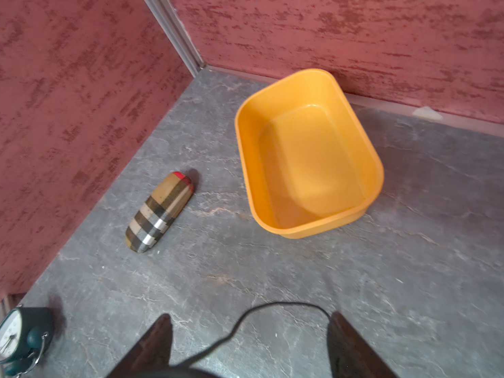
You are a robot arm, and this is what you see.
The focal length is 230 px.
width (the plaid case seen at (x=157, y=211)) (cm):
6.4
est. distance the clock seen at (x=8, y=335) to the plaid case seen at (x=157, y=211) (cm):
33.9
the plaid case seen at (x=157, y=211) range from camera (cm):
41.6
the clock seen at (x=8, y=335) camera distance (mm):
412
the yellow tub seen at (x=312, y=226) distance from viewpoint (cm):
26.4
